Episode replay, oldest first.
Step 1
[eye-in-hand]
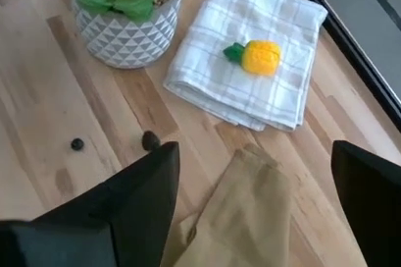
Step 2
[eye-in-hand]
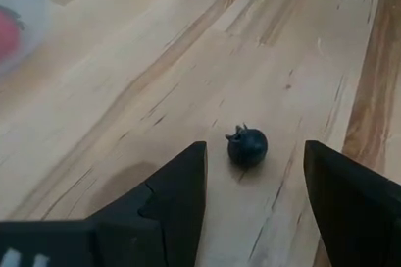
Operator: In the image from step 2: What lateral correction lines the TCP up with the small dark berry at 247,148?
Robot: 0.004 m to the left
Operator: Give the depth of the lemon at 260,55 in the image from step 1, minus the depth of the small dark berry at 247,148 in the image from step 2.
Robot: 0.327 m
